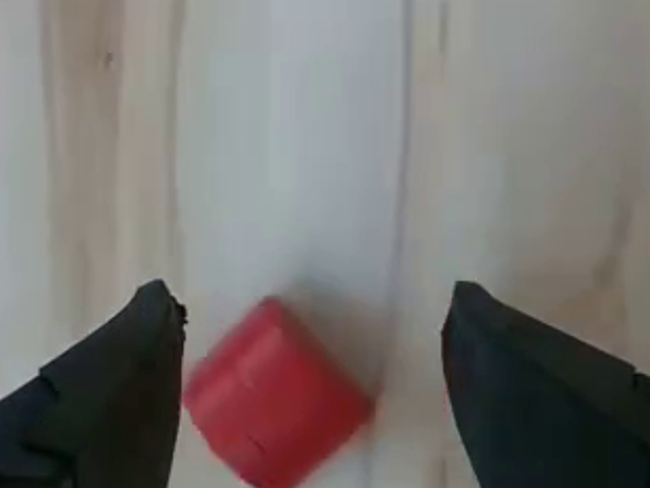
Q1. What does the small red cube block measure across?
A. 3 cm B. 7 cm
A1. A

